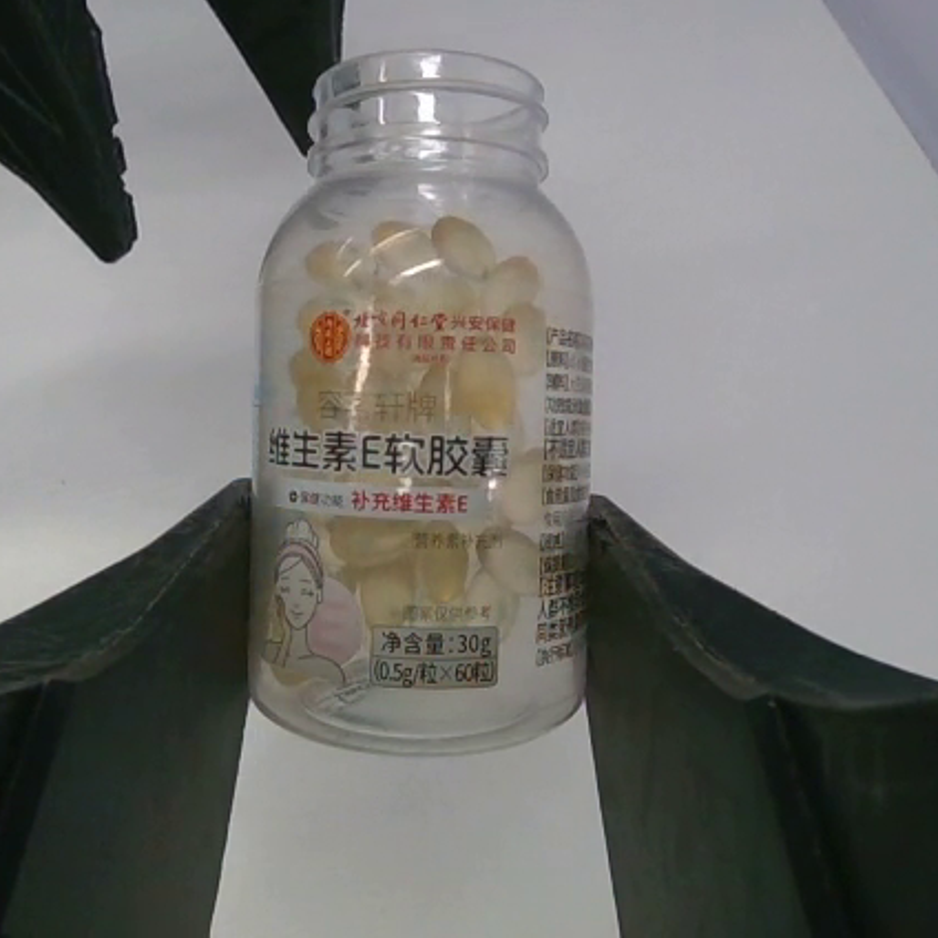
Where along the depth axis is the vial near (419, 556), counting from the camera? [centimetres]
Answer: Approximately 10.8 centimetres
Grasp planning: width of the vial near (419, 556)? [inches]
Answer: Approximately 1.8 inches
